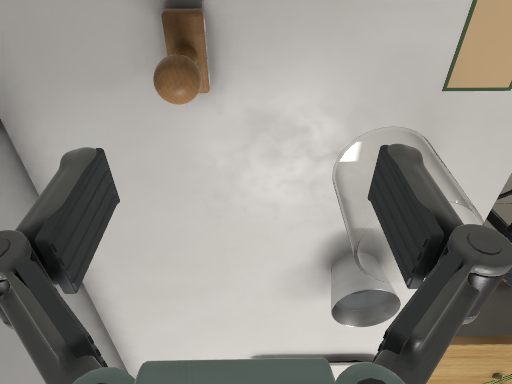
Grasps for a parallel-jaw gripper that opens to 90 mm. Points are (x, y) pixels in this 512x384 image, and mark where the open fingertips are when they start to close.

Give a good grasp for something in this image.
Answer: [[144, 53], [217, 86]]

